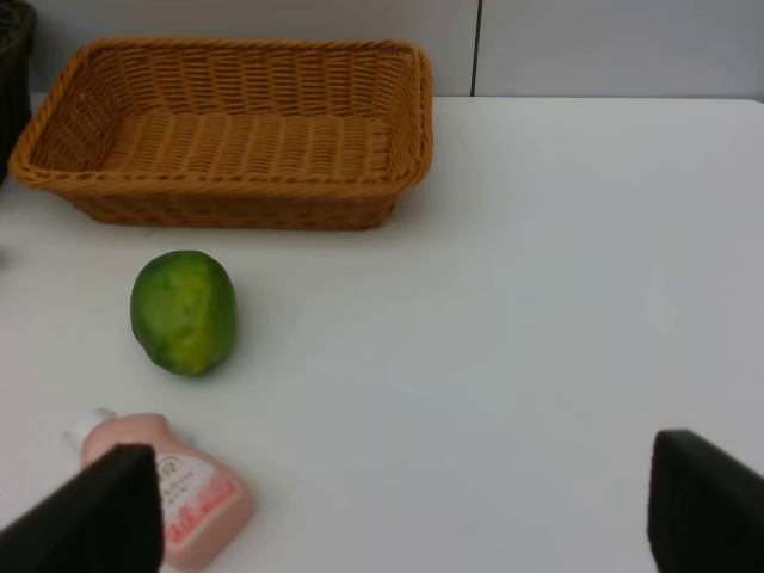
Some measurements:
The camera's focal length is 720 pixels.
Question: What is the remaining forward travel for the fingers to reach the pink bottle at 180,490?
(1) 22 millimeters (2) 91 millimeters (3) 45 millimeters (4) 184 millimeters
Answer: (4) 184 millimeters

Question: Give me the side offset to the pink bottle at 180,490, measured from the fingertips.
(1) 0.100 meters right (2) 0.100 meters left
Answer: (2) 0.100 meters left

